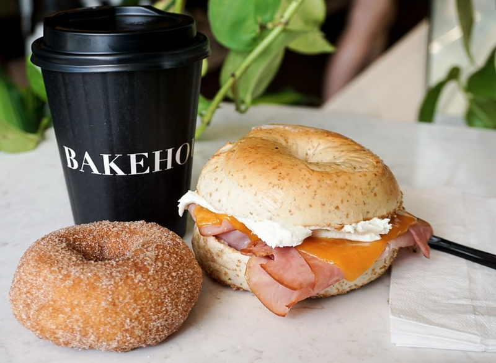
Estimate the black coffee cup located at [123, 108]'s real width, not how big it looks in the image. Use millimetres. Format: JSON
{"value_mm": 73}
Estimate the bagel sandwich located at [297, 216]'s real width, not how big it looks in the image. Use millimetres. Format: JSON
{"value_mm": 119}
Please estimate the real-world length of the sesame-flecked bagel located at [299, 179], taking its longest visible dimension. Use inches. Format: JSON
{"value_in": 3.7}
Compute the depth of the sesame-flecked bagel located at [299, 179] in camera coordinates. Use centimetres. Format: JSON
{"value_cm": 42.0}
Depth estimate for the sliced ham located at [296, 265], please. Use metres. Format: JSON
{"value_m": 0.416}
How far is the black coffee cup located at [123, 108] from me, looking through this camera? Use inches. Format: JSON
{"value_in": 17.4}
